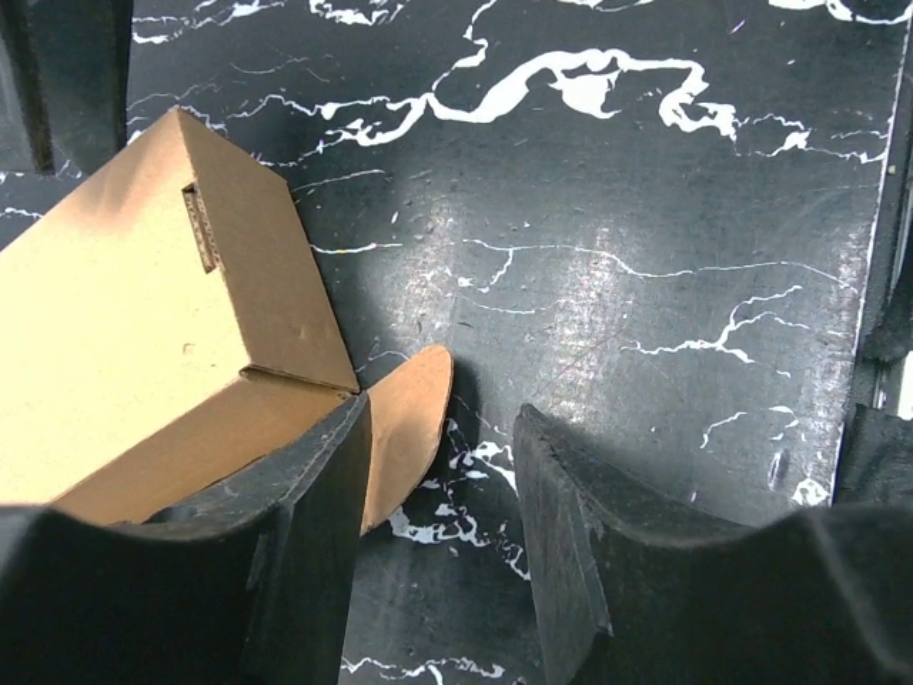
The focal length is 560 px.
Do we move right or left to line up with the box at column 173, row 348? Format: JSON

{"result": "left"}

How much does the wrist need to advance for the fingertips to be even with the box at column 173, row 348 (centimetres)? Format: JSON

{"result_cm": 1.0}

